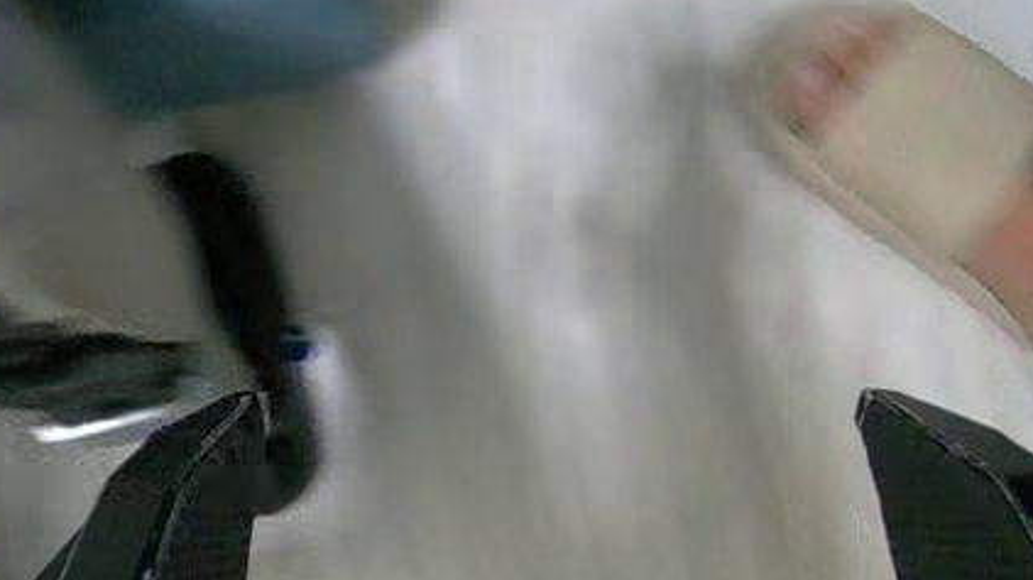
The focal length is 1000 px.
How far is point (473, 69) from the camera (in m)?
0.567
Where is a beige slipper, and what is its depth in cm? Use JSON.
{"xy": [933, 148], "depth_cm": 52.2}
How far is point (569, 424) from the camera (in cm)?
58.5
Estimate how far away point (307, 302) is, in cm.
57.5
